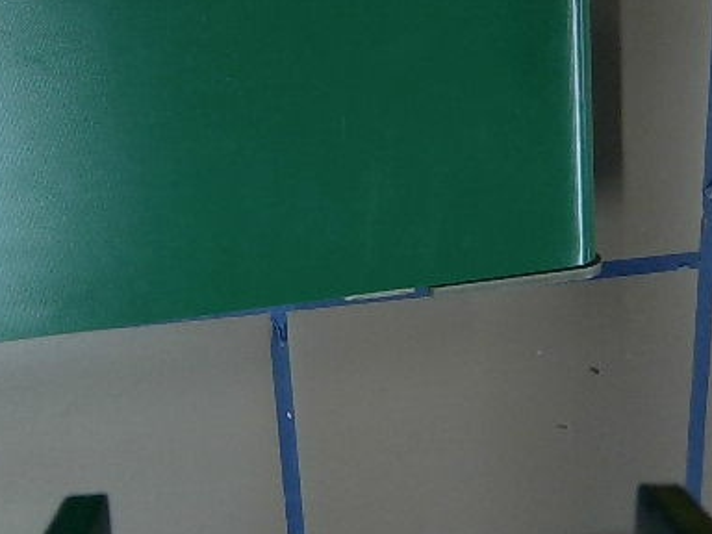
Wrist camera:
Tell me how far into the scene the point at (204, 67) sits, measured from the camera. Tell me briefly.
The z-distance from the camera to the point at (204, 67) is 35.0 centimeters.

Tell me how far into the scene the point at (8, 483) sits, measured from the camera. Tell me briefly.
The z-distance from the camera to the point at (8, 483) is 48.7 centimeters.

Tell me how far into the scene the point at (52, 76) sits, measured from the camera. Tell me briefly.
The z-distance from the camera to the point at (52, 76) is 34.5 centimeters.

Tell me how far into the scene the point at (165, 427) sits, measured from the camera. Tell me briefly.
The z-distance from the camera to the point at (165, 427) is 48.5 centimeters.

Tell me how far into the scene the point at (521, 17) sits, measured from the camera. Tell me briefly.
The z-distance from the camera to the point at (521, 17) is 35.6 centimeters.

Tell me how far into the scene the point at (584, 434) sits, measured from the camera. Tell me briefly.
The z-distance from the camera to the point at (584, 434) is 51.7 centimeters.

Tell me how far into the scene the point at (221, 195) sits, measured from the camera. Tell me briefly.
In camera coordinates, the point at (221, 195) has a depth of 36.9 centimeters.

